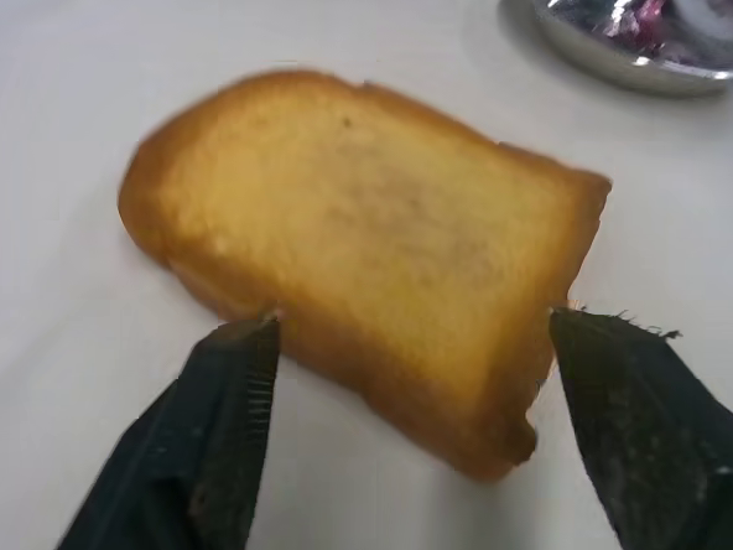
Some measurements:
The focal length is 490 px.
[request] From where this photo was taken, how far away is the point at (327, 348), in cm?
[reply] I'd say 12.0 cm.
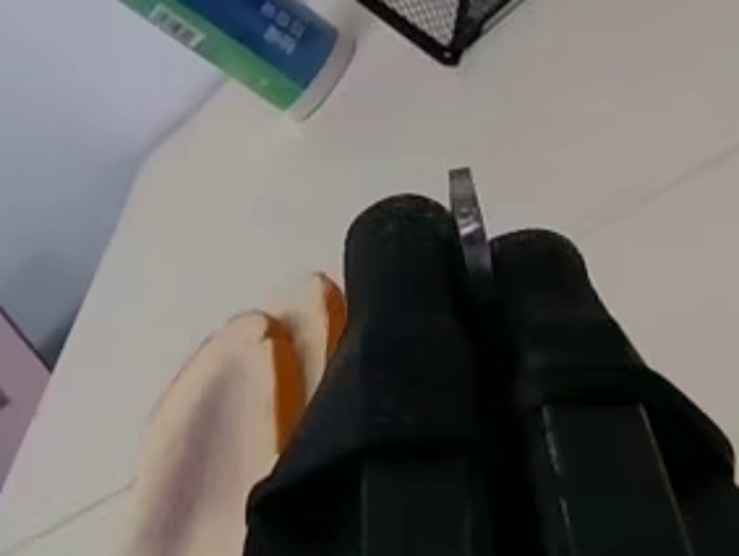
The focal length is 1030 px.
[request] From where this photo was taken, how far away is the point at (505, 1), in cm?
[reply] I'd say 43.9 cm.
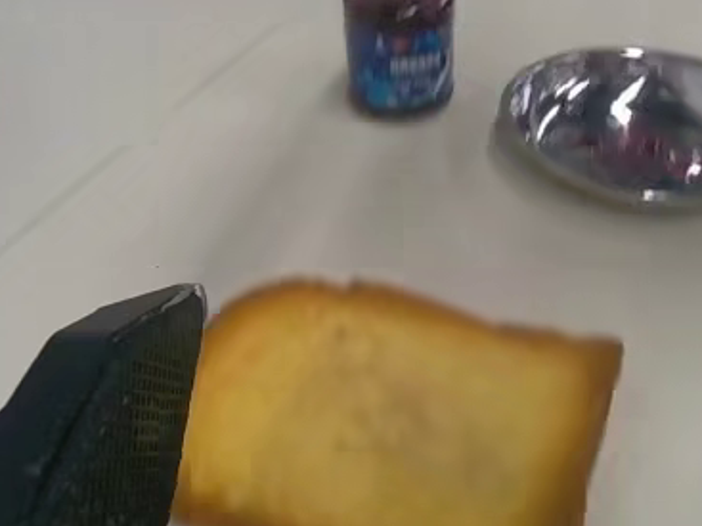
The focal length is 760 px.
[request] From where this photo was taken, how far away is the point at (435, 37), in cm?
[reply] I'd say 36.5 cm.
